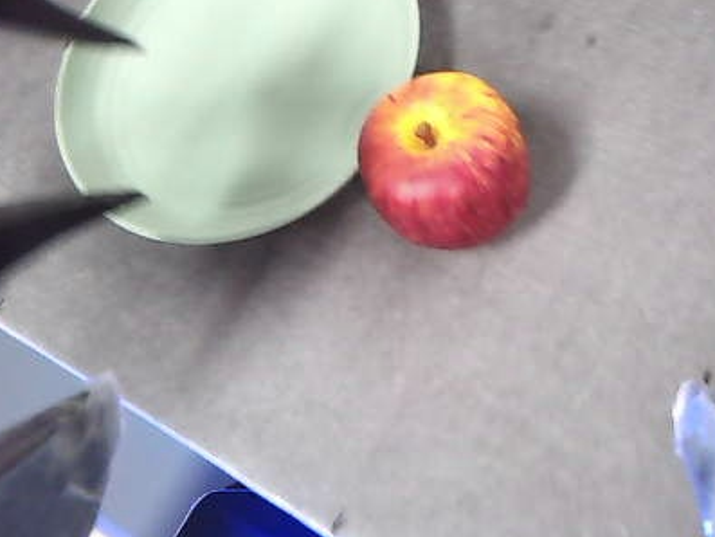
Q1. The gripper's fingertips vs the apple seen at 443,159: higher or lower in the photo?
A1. lower

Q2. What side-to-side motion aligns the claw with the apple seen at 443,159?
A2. 1.6 cm right

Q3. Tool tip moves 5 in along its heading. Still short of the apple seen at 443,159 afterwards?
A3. yes

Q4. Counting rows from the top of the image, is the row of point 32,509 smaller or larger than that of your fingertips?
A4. larger

